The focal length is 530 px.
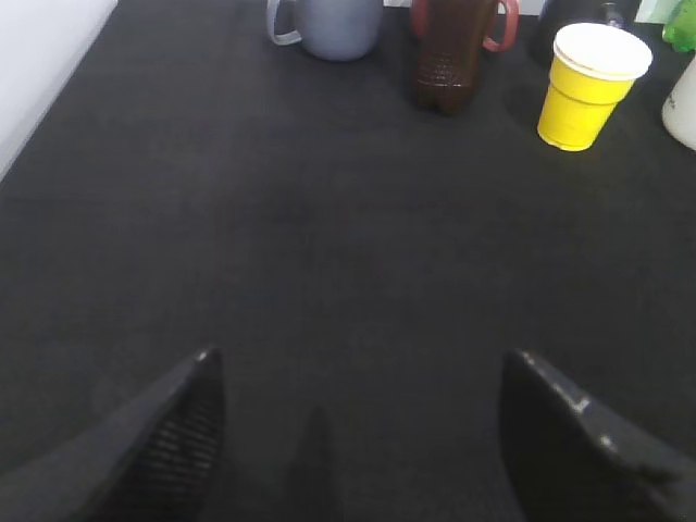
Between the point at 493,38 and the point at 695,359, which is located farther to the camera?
the point at 493,38

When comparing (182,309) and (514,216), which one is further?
(514,216)

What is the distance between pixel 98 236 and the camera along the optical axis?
0.370m

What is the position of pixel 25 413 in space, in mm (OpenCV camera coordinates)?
(-173, 91, 288)

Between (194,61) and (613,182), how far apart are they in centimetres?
39.4

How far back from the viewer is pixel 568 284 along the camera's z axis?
362 millimetres

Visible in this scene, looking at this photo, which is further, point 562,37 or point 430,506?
point 562,37

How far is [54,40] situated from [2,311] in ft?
0.952

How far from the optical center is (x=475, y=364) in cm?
31.8

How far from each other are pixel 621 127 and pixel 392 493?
0.386 metres

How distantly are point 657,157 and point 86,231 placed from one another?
1.501ft

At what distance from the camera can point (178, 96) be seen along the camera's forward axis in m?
0.482

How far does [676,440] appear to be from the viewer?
295 millimetres

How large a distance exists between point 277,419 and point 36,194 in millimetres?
253

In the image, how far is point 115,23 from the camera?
0.559 m

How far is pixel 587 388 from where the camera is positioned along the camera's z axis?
31.4cm

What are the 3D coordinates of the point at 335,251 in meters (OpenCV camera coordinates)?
(-0.009, 0.006, 0.371)

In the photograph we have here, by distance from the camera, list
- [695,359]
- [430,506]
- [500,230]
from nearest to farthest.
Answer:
[430,506]
[695,359]
[500,230]

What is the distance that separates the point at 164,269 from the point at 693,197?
1.328 ft

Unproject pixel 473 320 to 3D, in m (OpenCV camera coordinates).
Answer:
(0.079, 0.049, 0.339)

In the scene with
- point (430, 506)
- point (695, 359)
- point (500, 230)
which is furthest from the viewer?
point (500, 230)

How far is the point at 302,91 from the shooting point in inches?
19.55

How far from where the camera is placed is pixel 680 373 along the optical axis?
32.1 centimetres
